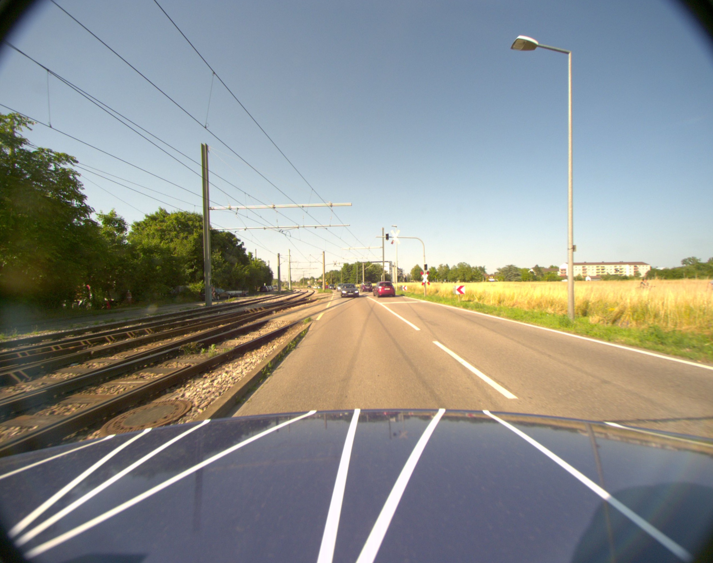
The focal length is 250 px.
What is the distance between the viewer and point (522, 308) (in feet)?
37.3

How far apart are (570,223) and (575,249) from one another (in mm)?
793

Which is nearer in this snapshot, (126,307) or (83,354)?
(83,354)

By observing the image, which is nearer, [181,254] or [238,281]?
[181,254]

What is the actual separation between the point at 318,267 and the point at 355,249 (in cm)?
2679

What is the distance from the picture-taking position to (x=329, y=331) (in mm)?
8477

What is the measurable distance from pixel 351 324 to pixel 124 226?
2528 centimetres

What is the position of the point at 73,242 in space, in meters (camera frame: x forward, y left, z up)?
(13.24, 15.05, 2.22)

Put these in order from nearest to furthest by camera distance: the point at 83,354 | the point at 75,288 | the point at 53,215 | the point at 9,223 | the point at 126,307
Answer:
the point at 83,354 → the point at 9,223 → the point at 53,215 → the point at 75,288 → the point at 126,307

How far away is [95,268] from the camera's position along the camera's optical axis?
16.6m

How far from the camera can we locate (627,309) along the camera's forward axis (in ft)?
24.1

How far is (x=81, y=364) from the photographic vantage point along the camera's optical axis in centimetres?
567

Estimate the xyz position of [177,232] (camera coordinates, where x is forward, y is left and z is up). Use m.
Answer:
(37.84, 27.24, 7.85)

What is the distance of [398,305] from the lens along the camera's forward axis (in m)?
16.5

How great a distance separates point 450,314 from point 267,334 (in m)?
7.89

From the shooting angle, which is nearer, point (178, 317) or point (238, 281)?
point (178, 317)

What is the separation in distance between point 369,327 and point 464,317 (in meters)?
4.31

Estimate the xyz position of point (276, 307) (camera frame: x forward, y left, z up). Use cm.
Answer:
(1886, 611, -172)

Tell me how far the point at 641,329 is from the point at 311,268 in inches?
2550

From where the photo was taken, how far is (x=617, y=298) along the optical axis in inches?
342

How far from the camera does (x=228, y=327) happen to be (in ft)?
34.7

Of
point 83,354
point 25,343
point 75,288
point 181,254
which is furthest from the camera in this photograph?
point 181,254

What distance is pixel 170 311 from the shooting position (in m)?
18.0
